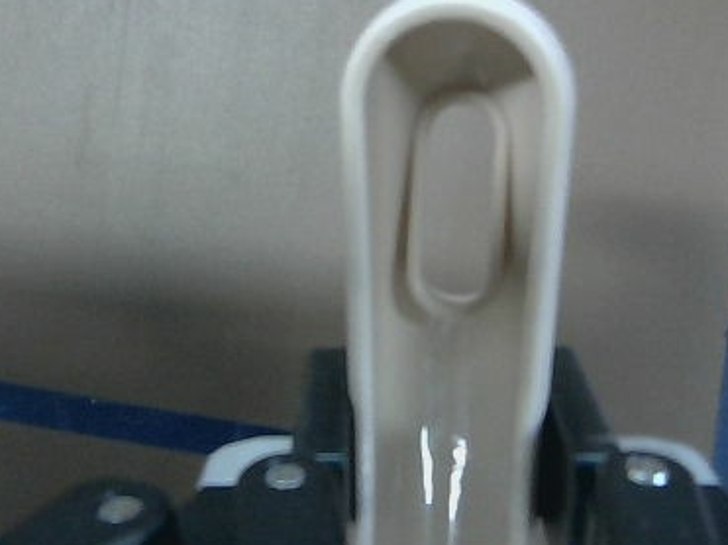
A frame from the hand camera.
<question>How far away does the spot at pixel (705, 238) sit from the point where this was shot?
(A) 446 millimeters (B) 210 millimeters</question>
<answer>B</answer>
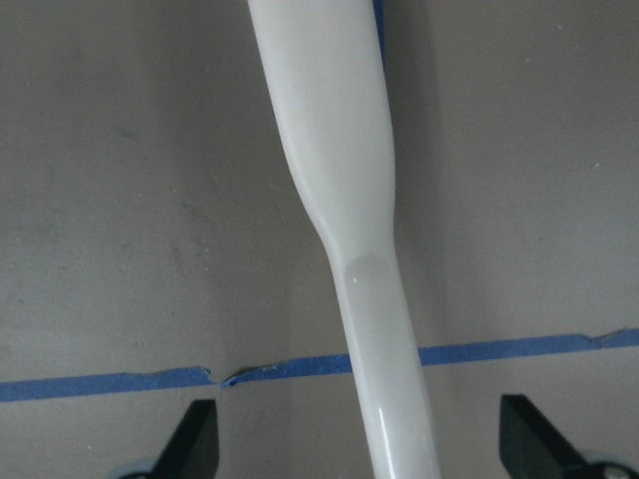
<question>How far away does the spot at pixel (319, 420) sit from the point where this was shot?
(A) 157 millimeters (B) 231 millimeters</question>
<answer>B</answer>
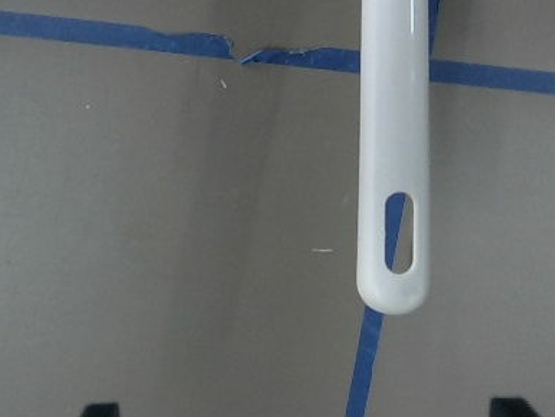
<question>How far away does the spot at pixel (240, 134) sit from the point where this was shot?
(A) 99 millimeters (B) 300 millimeters (C) 172 millimeters</question>
<answer>B</answer>
